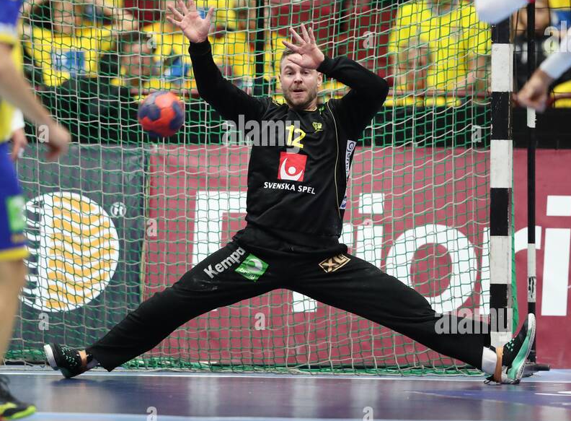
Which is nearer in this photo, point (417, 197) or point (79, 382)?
point (79, 382)

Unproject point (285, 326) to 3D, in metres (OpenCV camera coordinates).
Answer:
(0.00, 0.87, 16.18)

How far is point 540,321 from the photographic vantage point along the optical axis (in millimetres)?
16277

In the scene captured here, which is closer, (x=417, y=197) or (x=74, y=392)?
(x=74, y=392)

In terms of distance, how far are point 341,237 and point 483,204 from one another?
110cm

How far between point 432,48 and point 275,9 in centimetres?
146

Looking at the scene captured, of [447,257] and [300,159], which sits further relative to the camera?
[447,257]

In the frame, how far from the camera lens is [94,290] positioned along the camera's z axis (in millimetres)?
16125

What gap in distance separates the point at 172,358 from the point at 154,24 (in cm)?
354

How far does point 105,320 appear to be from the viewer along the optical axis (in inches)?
634

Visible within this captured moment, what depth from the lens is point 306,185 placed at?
13.5 metres

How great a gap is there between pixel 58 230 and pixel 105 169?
2.04 ft

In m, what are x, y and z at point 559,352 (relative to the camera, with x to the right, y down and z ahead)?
(2.05, 1.06, 16.16)

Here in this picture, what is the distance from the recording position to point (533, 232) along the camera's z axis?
15034mm

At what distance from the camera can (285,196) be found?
13.4m

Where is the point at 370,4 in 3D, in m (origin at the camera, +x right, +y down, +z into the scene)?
(0.68, -1.64, 17.20)

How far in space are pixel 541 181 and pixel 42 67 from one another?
402 centimetres

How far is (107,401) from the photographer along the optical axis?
11715mm

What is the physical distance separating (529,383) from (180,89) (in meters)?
4.91

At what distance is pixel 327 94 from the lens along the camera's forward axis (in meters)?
18.2

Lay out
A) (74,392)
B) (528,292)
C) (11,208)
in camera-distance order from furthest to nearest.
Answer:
1. (528,292)
2. (74,392)
3. (11,208)

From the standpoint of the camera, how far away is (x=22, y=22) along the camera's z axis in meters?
17.2

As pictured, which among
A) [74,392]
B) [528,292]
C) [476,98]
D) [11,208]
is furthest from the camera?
[476,98]
